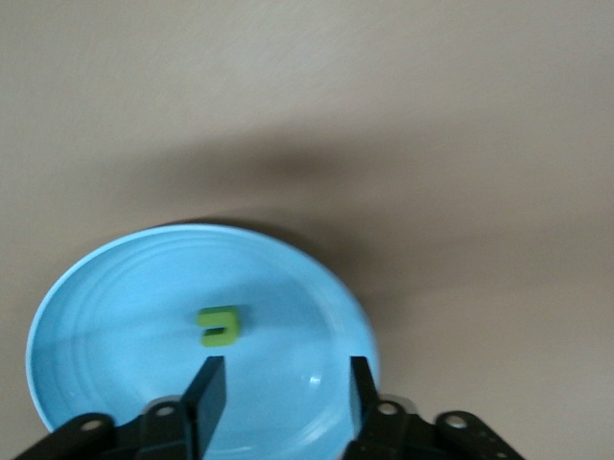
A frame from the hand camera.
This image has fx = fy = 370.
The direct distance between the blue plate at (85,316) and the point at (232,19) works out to 0.179 metres.
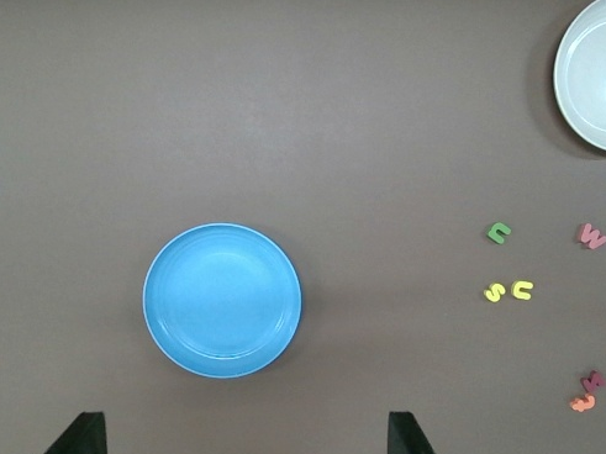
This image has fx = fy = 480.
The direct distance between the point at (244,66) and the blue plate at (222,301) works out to 0.299 metres.
